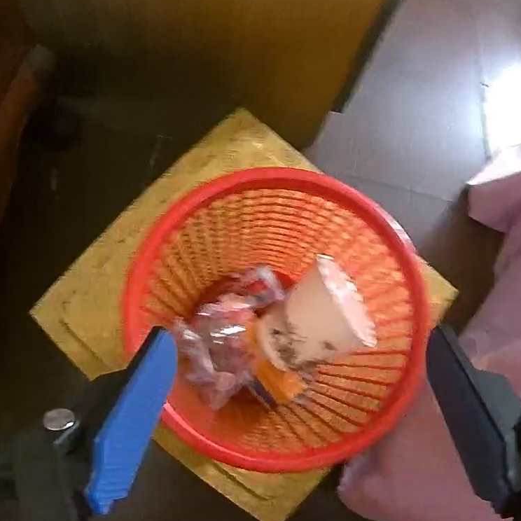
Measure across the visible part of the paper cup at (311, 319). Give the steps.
Real span ≈ 7.0 cm
Edge pixels: (300, 280), (324, 360)
Span in pixels = √((324 - 300)² + (360 - 280)²) = 84 px
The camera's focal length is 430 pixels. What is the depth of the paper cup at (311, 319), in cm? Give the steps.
Depth = focal length · real span / span in pixels = 430 · 7.0 / 84 = 35.8 cm
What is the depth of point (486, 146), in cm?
81.0
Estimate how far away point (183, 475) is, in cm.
52.1
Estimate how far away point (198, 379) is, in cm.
33.0
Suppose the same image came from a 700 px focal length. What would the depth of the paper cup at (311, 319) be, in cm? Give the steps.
Depth = focal length · real span / span in pixels = 700 · 7.0 / 84 = 58.3 cm
